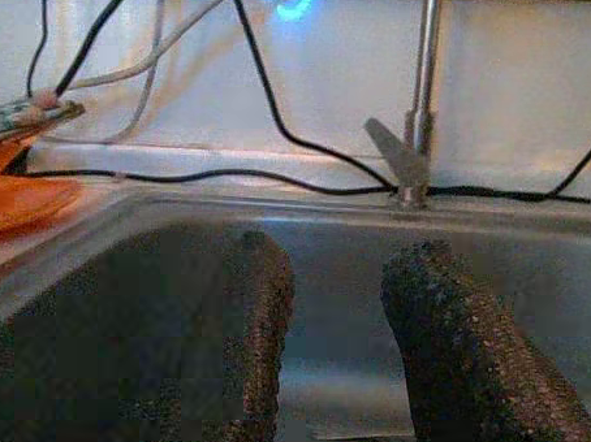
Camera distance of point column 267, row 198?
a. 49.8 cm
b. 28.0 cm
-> a
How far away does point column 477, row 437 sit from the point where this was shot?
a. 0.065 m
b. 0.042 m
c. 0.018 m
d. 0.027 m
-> a
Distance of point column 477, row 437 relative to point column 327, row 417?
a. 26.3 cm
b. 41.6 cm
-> b
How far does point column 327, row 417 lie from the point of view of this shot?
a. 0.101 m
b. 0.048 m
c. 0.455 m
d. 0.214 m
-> c
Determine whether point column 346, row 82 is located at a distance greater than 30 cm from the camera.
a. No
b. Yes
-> b
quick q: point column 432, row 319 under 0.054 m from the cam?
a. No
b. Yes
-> a
